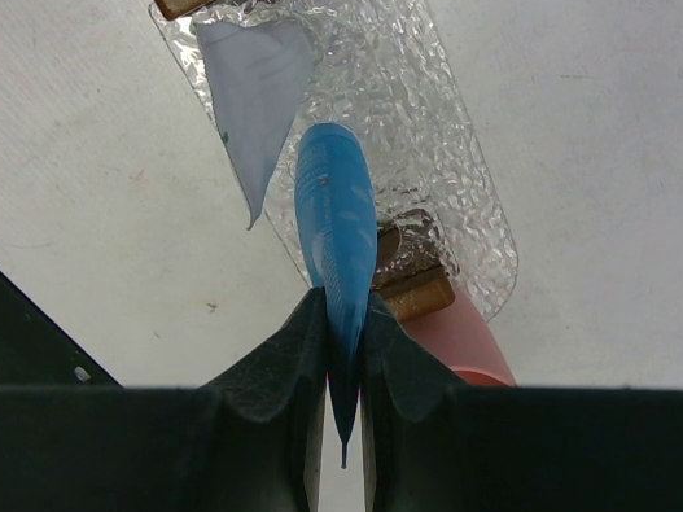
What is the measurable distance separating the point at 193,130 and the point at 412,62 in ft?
0.431

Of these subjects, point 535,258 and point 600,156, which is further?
point 535,258

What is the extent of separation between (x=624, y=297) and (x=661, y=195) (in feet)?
0.258

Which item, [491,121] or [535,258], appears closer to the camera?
[491,121]

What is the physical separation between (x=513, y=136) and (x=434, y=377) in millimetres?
248

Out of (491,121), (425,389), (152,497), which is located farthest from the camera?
(491,121)

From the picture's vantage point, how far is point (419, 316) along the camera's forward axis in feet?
0.852

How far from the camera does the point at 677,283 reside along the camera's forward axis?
349 mm

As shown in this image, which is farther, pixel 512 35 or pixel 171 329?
pixel 171 329

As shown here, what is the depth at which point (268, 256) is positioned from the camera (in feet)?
1.115

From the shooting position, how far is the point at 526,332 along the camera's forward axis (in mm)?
371

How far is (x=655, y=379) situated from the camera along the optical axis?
39.4cm

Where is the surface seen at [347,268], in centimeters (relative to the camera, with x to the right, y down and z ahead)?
(0.2, 0.3, 14.1)

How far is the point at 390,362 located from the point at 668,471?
61 millimetres

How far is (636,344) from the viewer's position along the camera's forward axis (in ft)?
1.235

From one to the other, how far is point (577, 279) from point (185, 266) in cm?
26.7

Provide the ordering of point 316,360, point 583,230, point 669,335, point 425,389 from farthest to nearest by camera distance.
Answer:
point 669,335 > point 583,230 > point 316,360 > point 425,389

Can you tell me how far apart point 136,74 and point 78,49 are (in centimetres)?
3.2

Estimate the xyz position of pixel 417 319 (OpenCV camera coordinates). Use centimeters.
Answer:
(3.9, 3.2, 25.9)

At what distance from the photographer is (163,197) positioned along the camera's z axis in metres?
0.319

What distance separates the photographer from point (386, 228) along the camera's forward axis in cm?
25.7

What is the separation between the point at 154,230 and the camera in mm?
331

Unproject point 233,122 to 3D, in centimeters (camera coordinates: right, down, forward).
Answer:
(-2.6, -3.3, 12.4)
